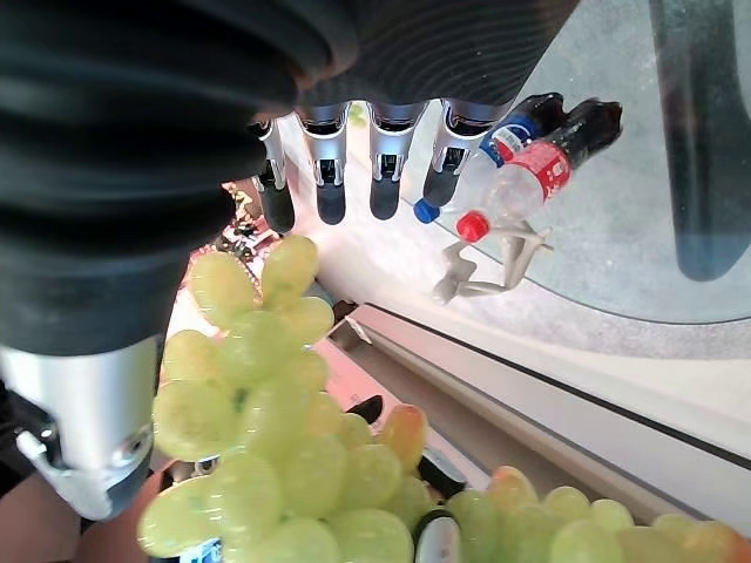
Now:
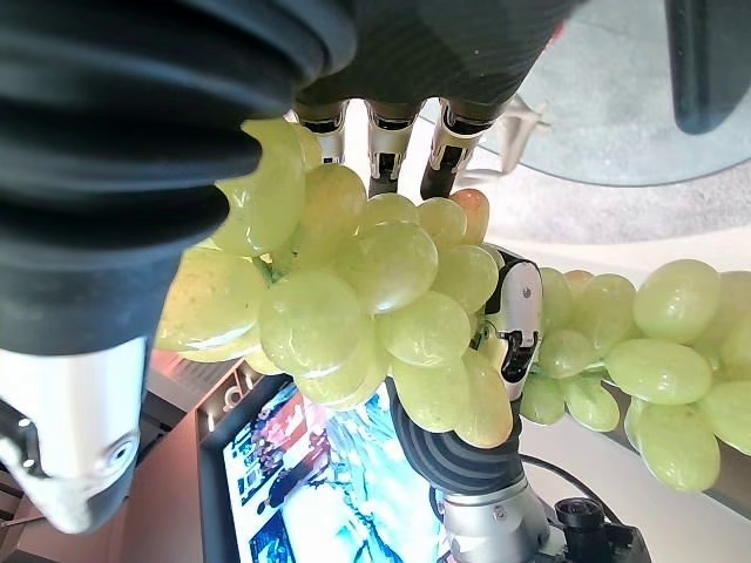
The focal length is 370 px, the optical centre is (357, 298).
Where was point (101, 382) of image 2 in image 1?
on the gripper
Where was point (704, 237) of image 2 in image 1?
[707, 363]
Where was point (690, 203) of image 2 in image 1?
[694, 329]
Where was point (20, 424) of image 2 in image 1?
on the gripper
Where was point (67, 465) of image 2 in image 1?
on the gripper
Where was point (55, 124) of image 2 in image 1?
on the gripper
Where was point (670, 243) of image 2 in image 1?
[673, 363]
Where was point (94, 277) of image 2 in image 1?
on the gripper
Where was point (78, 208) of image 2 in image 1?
on the gripper
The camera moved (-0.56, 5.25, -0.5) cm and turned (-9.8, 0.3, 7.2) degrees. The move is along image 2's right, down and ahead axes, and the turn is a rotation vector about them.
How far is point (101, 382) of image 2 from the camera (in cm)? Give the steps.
In image 1: it moves with the camera, so can't triangulate
Estimated depth ~ 5.8 cm
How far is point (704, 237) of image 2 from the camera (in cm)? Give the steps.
In image 1: (707, 363)
Lens distortion: small
Corrected for the turn = (707, 363) rotated by (9.8, -0.3, -7.2) degrees = (703, 255)
Shift in y = 255 - 237 = 18 px
Pixels from centre = 255 - 298 = -43 px
Depth = (focal length * move down - pixels from centre * move ahead) / shift = (370 * 5.25 - (-43) * (-0.5)) / 18 = (1942.5 - 21.5) / 18 = 1921 / 18 = 106.7 cm
